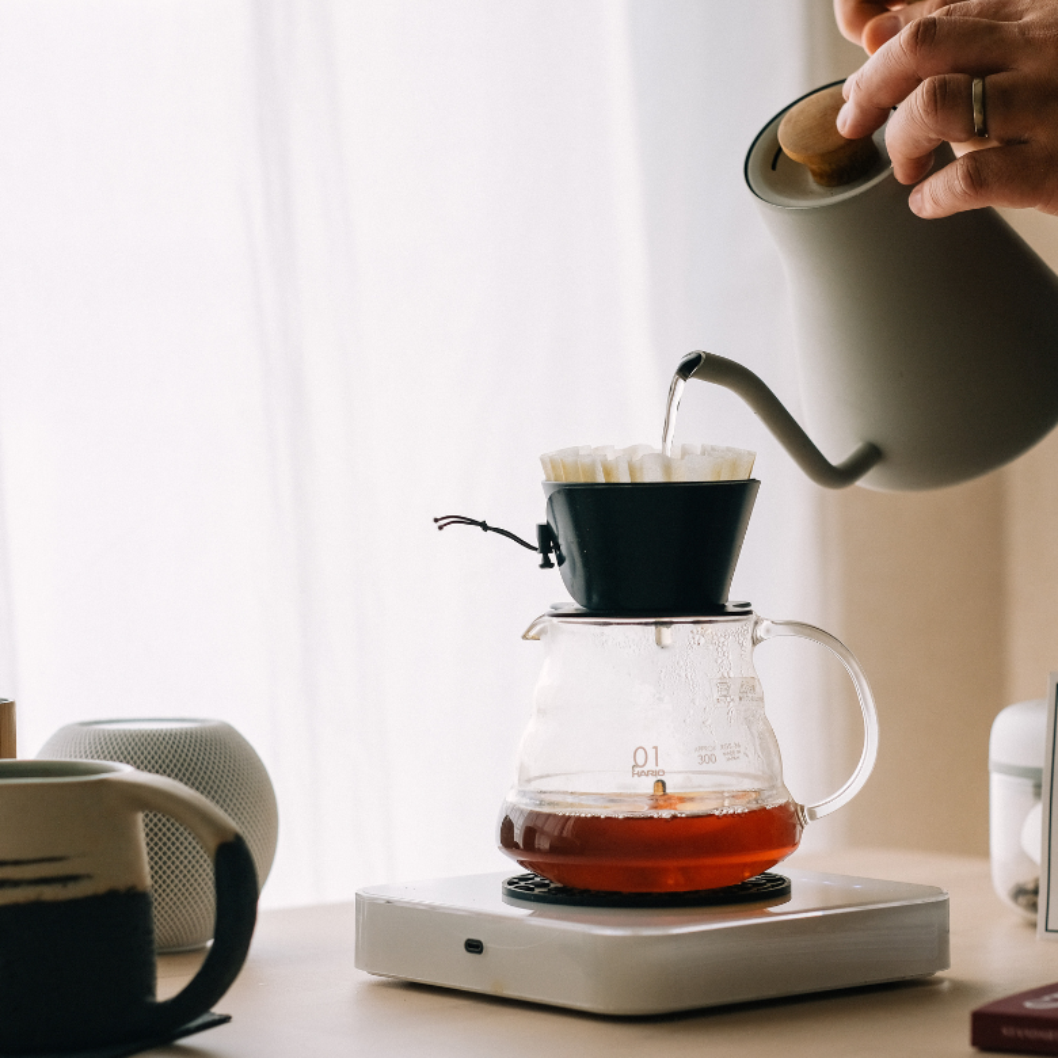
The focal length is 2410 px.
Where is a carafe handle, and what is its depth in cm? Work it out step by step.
Position in the image: (861, 696)
Edges: (810, 625), (856, 794)
Apparent size = sqrt((856 - 810)^2 + (794 - 625)^2) = 175 px
Actual size: about 6.4 cm
Depth = focal length * actual size / apparent size = 2410 * 6.4 / 175 = 88.1 cm
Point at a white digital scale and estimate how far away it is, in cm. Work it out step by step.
Position in the image: (653, 943)
Edges: (360, 943), (946, 939)
Apparent size = sqrt((946 - 360)^2 + (943 - 939)^2) = 586 px
Actual size: about 20.6 cm
Depth = focal length * actual size / apparent size = 2410 * 20.6 / 586 = 84.7 cm
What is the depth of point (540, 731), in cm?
88.8
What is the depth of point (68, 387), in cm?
129.2
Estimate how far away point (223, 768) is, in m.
0.98
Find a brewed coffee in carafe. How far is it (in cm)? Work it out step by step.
Position in the image: (657, 753)
Edges: (502, 815), (860, 674)
Apparent size = sqrt((860 - 502)^2 + (815 - 674)^2) = 385 px
Actual size: about 14.0 cm
Depth = focal length * actual size / apparent size = 2410 * 14.0 / 385 = 87.6 cm
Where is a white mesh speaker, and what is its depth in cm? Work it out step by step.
Position in the image: (164, 836)
Edges: (148, 722), (210, 936)
Apparent size = sqrt((210 - 148)^2 + (936 - 722)^2) = 223 px
Actual size: about 9.0 cm
Depth = focal length * actual size / apparent size = 2410 * 9.0 / 223 = 97.3 cm
